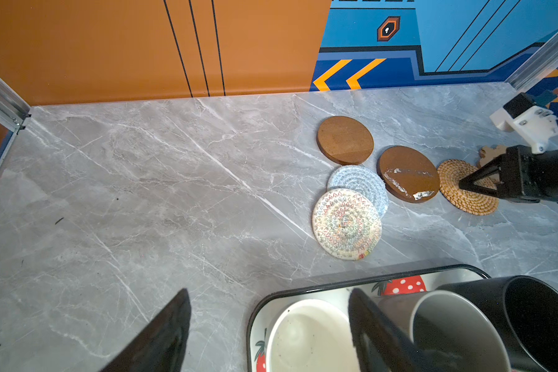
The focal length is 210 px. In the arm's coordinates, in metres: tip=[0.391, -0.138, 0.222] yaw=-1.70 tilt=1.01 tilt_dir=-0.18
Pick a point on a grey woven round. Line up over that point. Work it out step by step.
Grey woven round: pixel (357, 180)
Going straight down, the gripper lands at: (255, 312)
Error right in the image ≈ 0.174 m
Error up in the image ≈ 0.187 m
Image right, in the arm's axes = (cos(yaw), sin(yaw)) = (cos(-1.70), sin(-1.70)) = (-0.129, -0.992)
Image up, in the arm's axes = (-sin(yaw), cos(yaw)) = (0.992, -0.129)
Move = error right × image right + error up × image up = 0.174 × (-0.129, -0.992) + 0.187 × (0.992, -0.129) = (0.163, -0.197) m
Target = tip + move = (0.391, -0.138) + (0.163, -0.197) = (0.554, -0.335) m
Length of the move = √(0.163² + (-0.197)²) = 0.256 m
Already lined up (within 0.02 m)? 0.256 ≥ 0.02, so no
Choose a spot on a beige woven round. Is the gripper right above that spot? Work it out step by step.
Beige woven round: pixel (345, 224)
Going straight down, the gripper lands at: (255, 312)
Error right in the image ≈ 0.136 m
Error up in the image ≈ 0.109 m
Image right, in the arm's axes = (cos(yaw), sin(yaw)) = (cos(-1.70), sin(-1.70)) = (-0.129, -0.992)
Image up, in the arm's axes = (-sin(yaw), cos(yaw)) = (0.992, -0.129)
Move = error right × image right + error up × image up = 0.136 × (-0.129, -0.992) + 0.109 × (0.992, -0.129) = (0.091, -0.149) m
Target = tip + move = (0.391, -0.138) + (0.091, -0.149) = (0.482, -0.287) m
Length of the move = √(0.091² + (-0.149)²) = 0.175 m
Lined up (within 0.02 m)? 0.175 ≥ 0.02, so no
